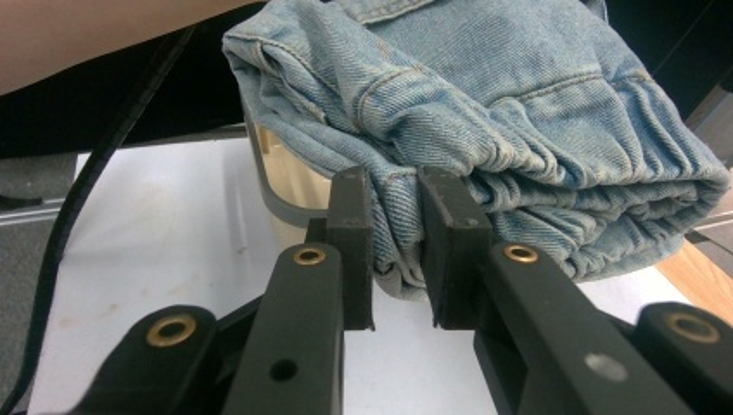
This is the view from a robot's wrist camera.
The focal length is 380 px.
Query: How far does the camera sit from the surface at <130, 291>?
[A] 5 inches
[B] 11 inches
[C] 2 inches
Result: B
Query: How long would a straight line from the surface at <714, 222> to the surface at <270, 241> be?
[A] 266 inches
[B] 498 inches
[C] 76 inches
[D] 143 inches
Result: C
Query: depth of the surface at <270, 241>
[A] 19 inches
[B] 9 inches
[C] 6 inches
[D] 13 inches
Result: D
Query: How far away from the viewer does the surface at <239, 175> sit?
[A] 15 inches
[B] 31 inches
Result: A
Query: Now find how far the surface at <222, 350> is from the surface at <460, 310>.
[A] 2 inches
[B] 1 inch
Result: A
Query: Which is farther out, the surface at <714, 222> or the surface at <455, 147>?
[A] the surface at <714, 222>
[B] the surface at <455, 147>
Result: A
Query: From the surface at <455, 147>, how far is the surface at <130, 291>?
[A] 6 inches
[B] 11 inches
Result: B
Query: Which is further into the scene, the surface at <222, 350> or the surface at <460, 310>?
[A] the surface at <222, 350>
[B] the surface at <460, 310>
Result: B
